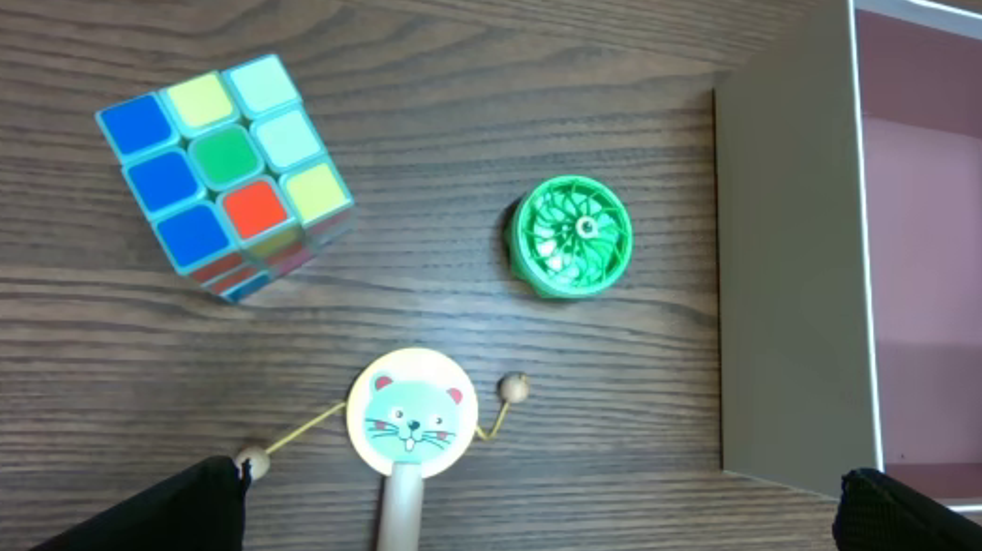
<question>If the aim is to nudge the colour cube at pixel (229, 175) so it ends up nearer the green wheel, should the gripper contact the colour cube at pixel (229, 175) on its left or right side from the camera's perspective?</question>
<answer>left</answer>
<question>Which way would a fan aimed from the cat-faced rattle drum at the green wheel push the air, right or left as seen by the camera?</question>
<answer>right</answer>
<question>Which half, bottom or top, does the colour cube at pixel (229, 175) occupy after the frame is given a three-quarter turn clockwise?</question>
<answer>bottom</answer>
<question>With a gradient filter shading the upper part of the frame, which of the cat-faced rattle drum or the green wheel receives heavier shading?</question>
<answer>the green wheel</answer>
